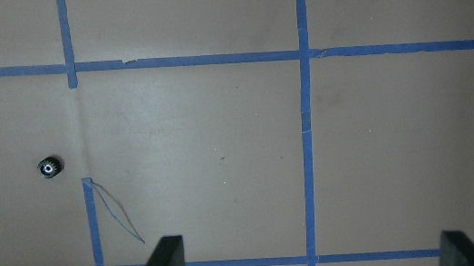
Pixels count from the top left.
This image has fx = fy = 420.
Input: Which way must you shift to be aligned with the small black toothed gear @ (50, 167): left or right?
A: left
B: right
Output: A
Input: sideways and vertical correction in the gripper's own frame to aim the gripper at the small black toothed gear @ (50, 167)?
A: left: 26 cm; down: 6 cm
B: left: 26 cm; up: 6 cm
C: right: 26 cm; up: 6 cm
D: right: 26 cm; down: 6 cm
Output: A
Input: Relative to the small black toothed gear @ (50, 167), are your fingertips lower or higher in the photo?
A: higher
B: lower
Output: B
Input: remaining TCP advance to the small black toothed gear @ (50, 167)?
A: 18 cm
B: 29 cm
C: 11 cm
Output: B
